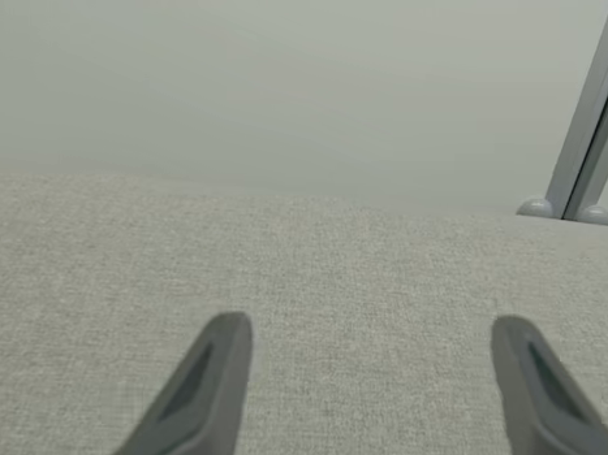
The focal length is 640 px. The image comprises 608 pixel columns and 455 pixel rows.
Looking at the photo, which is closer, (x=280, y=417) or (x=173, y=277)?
(x=280, y=417)

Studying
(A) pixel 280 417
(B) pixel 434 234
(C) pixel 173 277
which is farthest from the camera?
(B) pixel 434 234

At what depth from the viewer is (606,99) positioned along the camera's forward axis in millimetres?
644

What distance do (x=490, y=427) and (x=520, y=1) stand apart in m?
0.49

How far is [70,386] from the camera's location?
0.779 ft

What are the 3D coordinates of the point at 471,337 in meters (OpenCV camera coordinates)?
(0.074, 0.049, 0.274)

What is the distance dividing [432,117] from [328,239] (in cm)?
36.0

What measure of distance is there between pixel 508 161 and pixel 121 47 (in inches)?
16.05

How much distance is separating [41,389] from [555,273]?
0.25m

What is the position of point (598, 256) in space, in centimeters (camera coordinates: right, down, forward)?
(17.1, 1.6, 35.2)

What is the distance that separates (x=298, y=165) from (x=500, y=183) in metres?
0.22

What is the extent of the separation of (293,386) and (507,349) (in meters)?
0.16

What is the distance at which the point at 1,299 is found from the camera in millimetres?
281

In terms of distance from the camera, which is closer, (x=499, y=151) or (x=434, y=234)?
(x=434, y=234)

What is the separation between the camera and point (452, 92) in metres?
0.65

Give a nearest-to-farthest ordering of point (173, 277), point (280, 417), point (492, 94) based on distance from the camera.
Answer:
point (280, 417) → point (173, 277) → point (492, 94)

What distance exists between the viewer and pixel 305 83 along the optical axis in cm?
65.9

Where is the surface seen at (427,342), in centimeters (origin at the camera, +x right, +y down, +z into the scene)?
(5.4, 5.0, 26.9)

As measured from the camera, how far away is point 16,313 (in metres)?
0.27

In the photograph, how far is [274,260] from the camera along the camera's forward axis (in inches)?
12.72

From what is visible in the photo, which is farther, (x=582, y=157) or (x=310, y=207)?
(x=582, y=157)

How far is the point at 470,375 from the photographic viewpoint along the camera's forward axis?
252 millimetres

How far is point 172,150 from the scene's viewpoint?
0.71m
